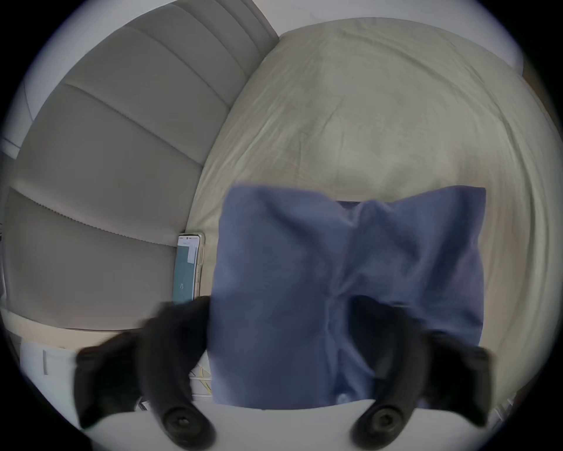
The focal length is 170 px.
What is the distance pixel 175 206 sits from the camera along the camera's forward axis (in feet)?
0.817

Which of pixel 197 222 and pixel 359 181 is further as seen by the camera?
pixel 197 222

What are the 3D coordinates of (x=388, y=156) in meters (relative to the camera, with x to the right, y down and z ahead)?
(0.112, -0.073, 0.143)

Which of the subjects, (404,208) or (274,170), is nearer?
(404,208)

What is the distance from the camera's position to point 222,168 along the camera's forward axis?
0.257 m

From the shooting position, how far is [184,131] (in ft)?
0.773

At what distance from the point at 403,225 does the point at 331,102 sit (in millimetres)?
197

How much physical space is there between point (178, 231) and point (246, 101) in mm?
301

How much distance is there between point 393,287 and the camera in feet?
0.344

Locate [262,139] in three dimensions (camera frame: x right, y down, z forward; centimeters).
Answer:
(-2.9, -13.2, 23.0)

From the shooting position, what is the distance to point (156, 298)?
0.218 m

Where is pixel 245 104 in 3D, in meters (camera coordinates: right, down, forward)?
(-0.077, -0.261, 0.290)

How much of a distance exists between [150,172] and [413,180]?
342mm

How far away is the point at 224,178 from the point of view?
9.66 inches

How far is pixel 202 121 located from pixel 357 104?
277 mm

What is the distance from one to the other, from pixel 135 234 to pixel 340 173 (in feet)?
0.947

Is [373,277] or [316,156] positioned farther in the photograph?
[316,156]

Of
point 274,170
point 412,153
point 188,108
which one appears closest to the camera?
point 412,153

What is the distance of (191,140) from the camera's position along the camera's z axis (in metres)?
0.254

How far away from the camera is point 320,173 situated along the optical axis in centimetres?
17.3

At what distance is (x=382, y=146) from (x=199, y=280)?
0.294 m

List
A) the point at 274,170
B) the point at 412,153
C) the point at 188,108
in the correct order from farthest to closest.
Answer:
1. the point at 188,108
2. the point at 274,170
3. the point at 412,153

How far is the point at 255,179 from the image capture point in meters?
0.214
